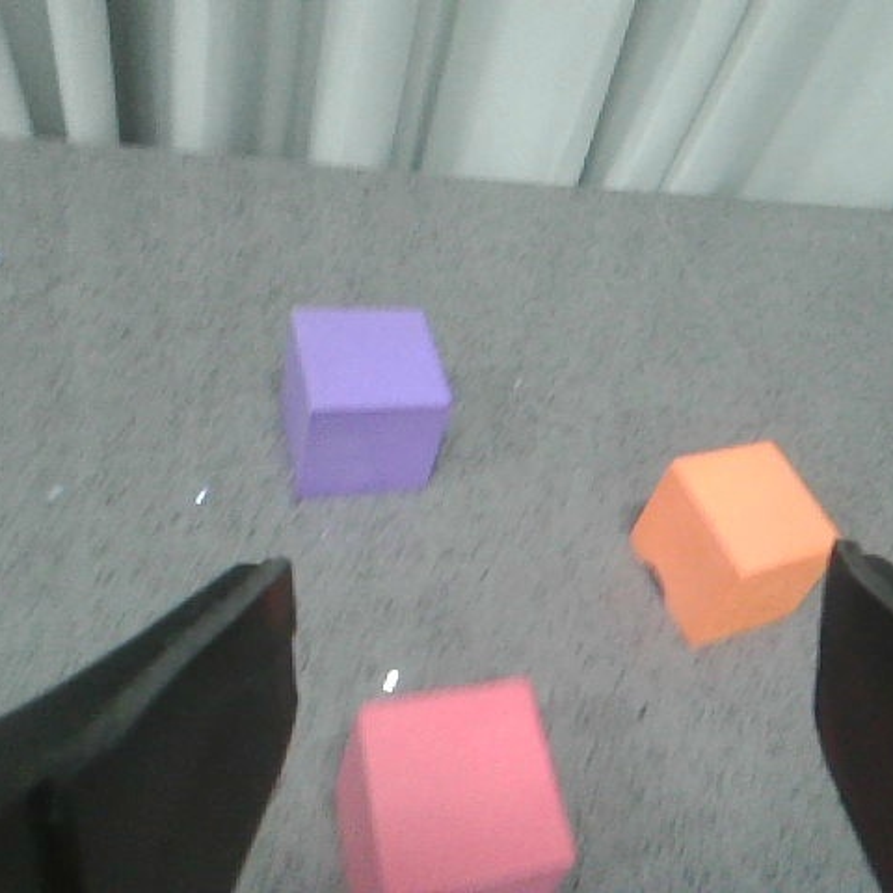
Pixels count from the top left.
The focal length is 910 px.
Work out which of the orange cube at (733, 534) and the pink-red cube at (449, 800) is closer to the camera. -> the pink-red cube
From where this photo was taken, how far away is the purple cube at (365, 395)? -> around 15.2 inches
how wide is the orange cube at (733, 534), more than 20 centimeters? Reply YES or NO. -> NO
